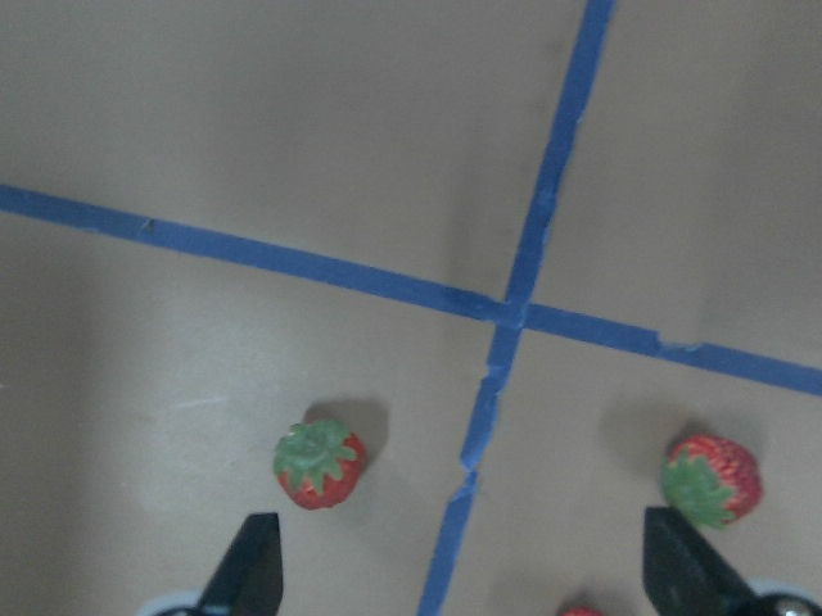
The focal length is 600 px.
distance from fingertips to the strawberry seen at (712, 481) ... 9.6 centimetres
